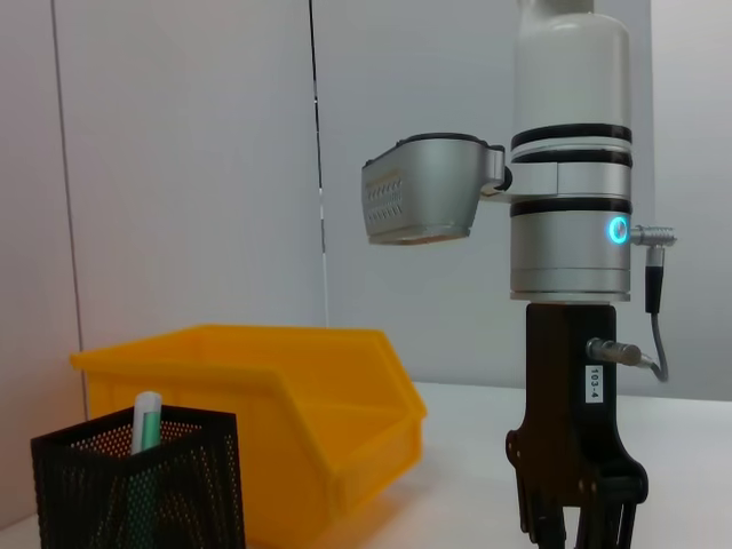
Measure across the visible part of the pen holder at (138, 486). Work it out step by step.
Real size ≈ 9.6 cm
Edge pixels: (33, 470), (239, 470)
Apparent size = 239 - 33 = 206 px
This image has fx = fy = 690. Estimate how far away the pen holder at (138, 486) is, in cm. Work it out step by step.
Distance from the camera = focal length * real size / apparent size = 690 * 9.6 / 206 = 32.2 cm
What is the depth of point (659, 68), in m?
1.385
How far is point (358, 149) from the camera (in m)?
0.873
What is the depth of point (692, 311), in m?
1.145
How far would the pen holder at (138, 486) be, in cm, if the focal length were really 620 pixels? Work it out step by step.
Distance from the camera = focal length * real size / apparent size = 620 * 9.6 / 206 = 28.9 cm
